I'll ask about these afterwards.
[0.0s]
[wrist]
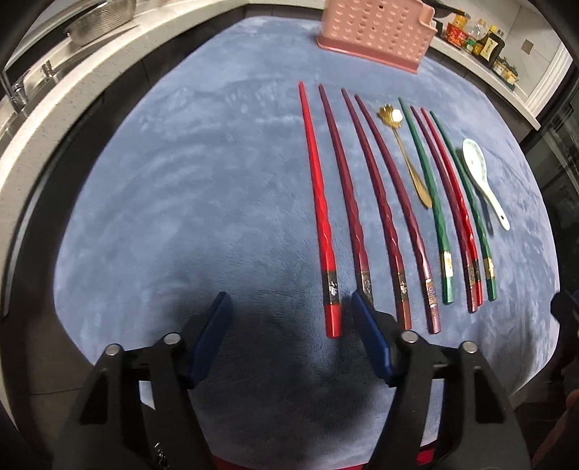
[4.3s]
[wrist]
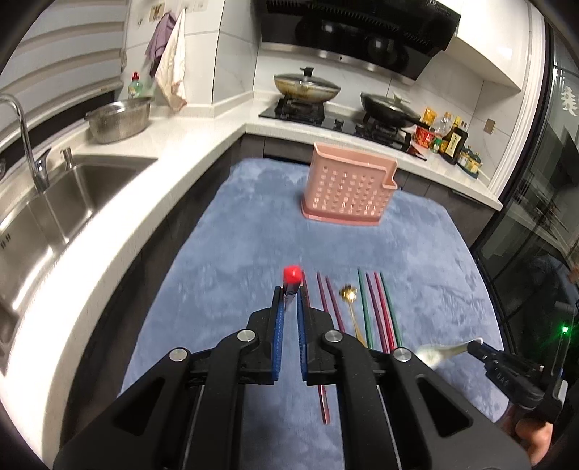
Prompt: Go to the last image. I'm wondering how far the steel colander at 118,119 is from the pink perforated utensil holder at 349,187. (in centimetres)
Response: about 70.0cm

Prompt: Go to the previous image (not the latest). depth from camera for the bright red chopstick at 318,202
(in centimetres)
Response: about 14.8cm

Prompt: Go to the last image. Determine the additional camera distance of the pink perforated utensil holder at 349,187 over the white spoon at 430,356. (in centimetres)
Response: about 14.6cm

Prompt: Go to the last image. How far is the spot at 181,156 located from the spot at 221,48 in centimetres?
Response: about 51.2cm

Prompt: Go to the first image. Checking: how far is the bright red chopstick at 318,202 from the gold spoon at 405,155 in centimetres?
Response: about 10.7cm

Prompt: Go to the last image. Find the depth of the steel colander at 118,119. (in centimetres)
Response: about 46.6cm

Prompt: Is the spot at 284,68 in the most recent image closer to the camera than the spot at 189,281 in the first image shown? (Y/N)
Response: N

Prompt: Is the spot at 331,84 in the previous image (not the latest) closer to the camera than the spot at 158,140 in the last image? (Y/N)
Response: Y

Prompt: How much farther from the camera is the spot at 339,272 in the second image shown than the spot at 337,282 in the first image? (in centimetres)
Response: 24.8cm

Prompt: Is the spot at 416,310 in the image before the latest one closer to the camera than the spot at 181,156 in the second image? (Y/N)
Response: Y

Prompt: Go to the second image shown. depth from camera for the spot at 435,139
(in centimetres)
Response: about 102.2cm

